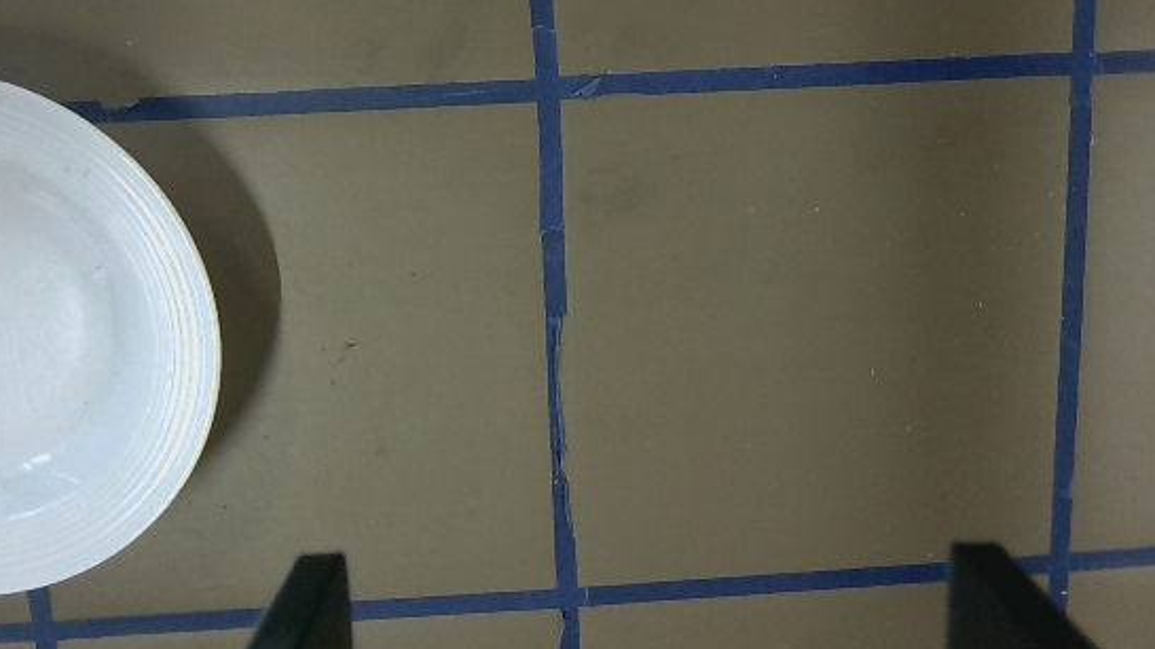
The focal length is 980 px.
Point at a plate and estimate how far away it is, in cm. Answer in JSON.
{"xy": [53, 343], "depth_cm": 42.9}
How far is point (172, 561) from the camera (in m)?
0.456
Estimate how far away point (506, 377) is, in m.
0.447
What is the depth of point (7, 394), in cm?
43.2
